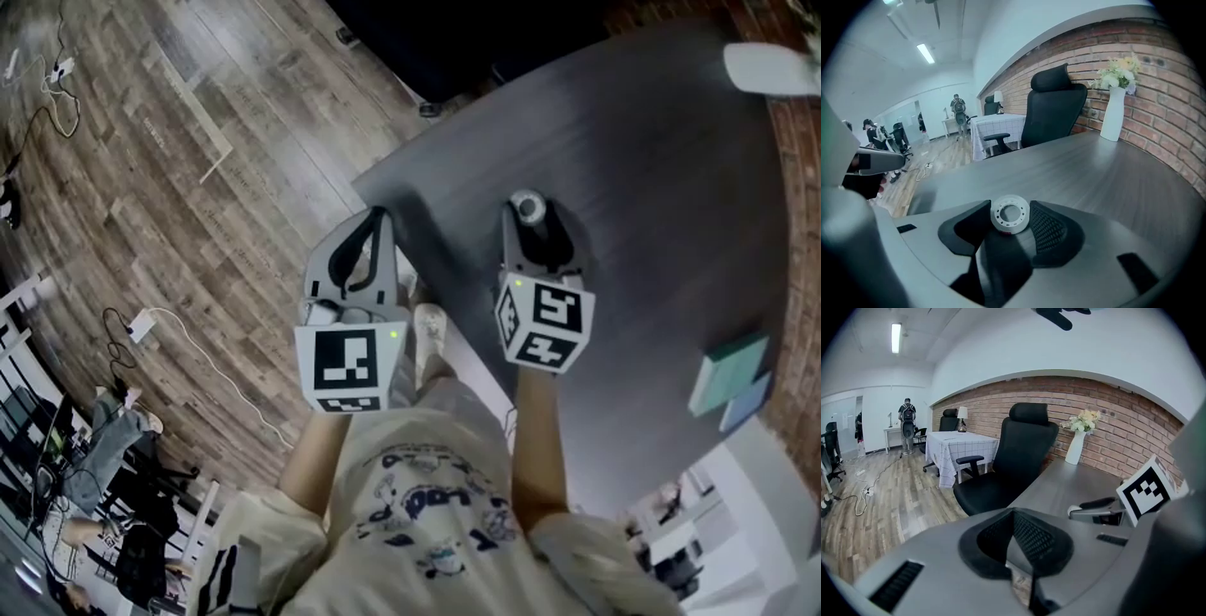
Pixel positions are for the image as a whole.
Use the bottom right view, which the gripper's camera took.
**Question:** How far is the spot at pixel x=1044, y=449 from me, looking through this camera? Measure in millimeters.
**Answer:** 687mm

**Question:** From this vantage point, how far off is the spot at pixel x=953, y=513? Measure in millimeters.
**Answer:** 815mm

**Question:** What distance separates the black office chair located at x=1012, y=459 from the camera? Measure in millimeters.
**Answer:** 816mm

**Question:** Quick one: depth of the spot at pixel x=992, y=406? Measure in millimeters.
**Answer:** 1043mm

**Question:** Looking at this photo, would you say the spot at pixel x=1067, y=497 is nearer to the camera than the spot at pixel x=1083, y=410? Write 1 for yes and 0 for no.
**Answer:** 1

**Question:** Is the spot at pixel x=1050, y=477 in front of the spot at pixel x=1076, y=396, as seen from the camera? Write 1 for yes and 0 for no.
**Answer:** 1

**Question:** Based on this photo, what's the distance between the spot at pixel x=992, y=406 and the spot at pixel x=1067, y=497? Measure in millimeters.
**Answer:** 1181mm

